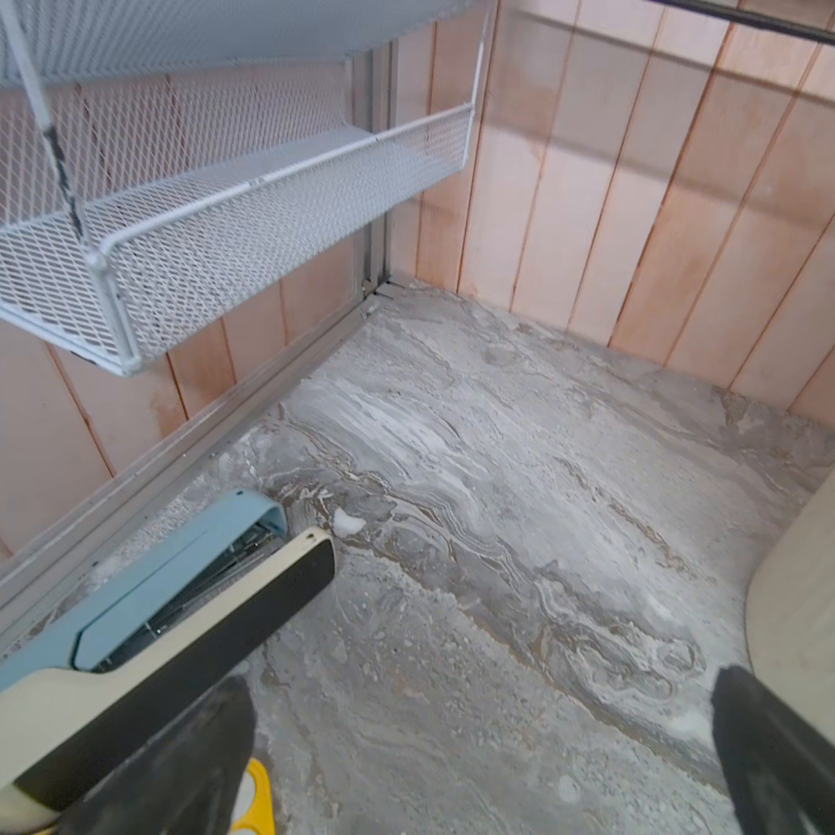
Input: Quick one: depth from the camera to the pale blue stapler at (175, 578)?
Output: Its depth is about 0.221 metres.
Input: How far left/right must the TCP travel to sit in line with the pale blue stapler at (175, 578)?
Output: Best guess: 0.143 metres to the left.
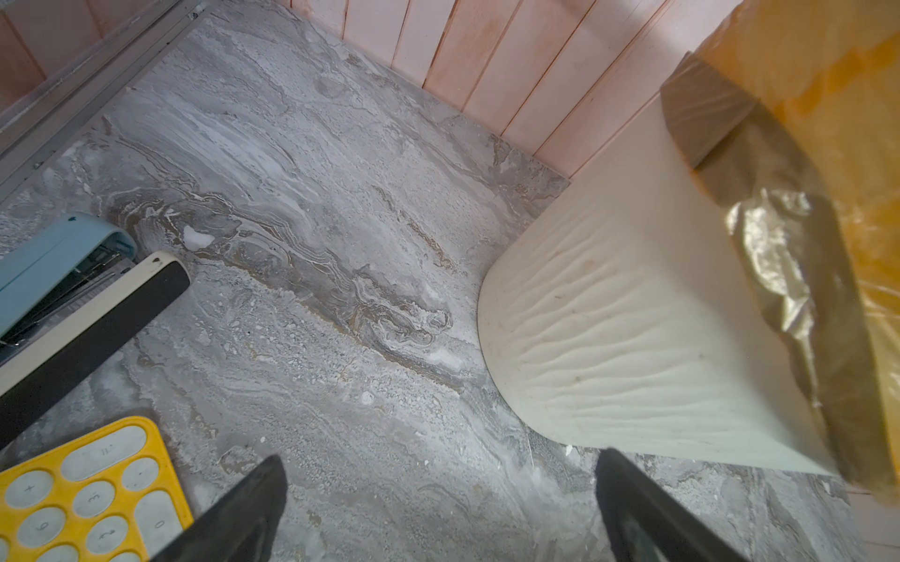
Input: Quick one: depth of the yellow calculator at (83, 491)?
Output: Its depth is about 0.172 metres.
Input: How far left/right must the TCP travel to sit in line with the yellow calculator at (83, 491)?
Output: Best guess: 0.195 metres to the left.
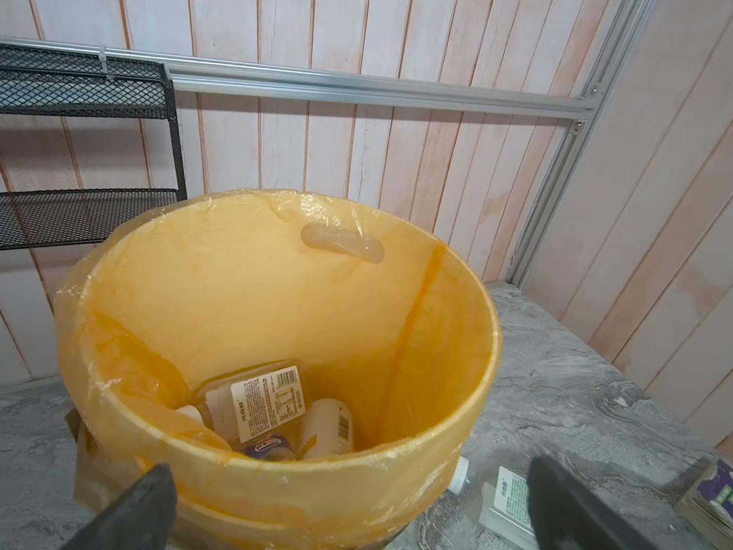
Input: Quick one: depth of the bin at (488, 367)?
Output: Its depth is about 0.199 metres.
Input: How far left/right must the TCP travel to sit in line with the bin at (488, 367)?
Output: Best guess: 0.078 metres to the right.
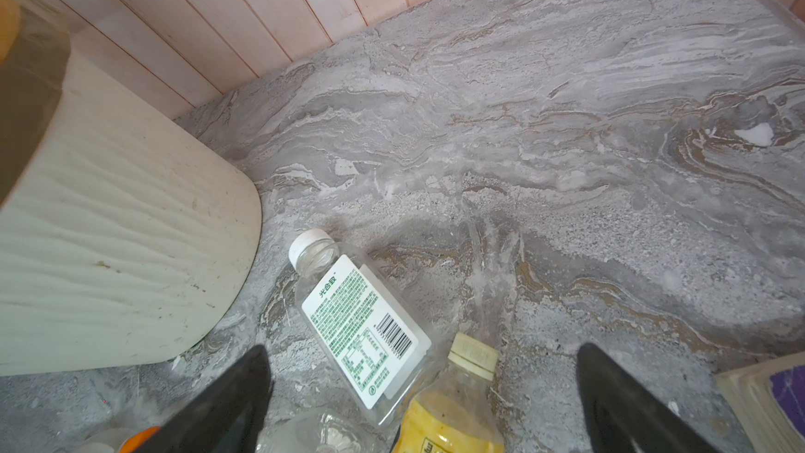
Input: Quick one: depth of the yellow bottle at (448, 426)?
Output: Its depth is about 0.169 metres.
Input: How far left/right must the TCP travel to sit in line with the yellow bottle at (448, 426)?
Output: Best guess: 0.017 metres to the right.
